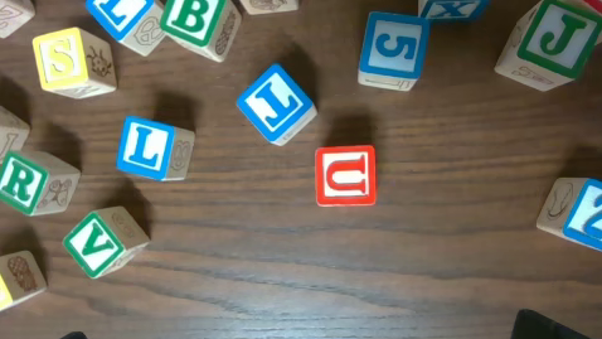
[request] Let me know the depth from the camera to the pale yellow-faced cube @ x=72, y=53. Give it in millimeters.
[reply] The pale yellow-faced cube @ x=72, y=53 is at a depth of 225 mm.
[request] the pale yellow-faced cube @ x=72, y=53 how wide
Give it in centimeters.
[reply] The breadth of the pale yellow-faced cube @ x=72, y=53 is about 4.0 cm.
